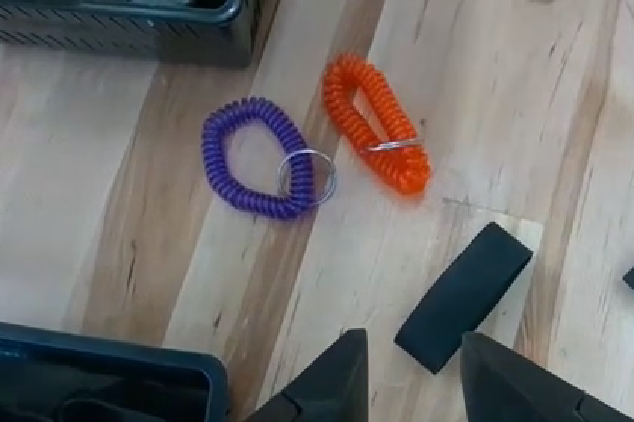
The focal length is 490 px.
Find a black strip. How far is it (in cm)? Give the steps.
Pixel: (459, 301)
Endpoints: (413, 356), (512, 237)
Size in pixels = sqrt((512 - 413)^2 + (356 - 237)^2) = 155 px
Actual size ≈ 5.7 cm
Distance from the camera = focal length * actual size / size in pixels = 490 * 5.7 / 155 = 18.0 cm
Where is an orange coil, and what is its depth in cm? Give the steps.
Pixel: (401, 164)
Endpoints: (351, 141), (403, 110)
Size in pixels = sqrt((403 - 351)^2 + (141 - 110)^2) = 61 px
Actual size ≈ 2.3 cm
Distance from the camera = focal length * actual size / size in pixels = 490 * 2.3 / 61 = 18.5 cm
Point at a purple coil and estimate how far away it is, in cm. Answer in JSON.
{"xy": [239, 112], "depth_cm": 20.1}
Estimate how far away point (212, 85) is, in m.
0.21
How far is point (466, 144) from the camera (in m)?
0.20
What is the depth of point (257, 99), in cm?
20.3
